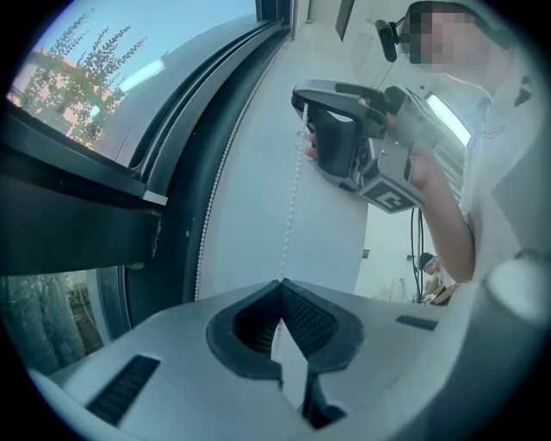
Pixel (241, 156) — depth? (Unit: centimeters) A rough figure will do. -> 19 cm
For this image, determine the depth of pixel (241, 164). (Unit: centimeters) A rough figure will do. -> 19 cm
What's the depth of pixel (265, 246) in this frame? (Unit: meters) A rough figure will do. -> 0.17 m
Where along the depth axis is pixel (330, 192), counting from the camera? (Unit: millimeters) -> 176 mm
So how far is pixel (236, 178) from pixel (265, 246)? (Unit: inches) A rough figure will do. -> 4 in
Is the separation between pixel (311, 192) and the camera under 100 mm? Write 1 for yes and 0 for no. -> 0
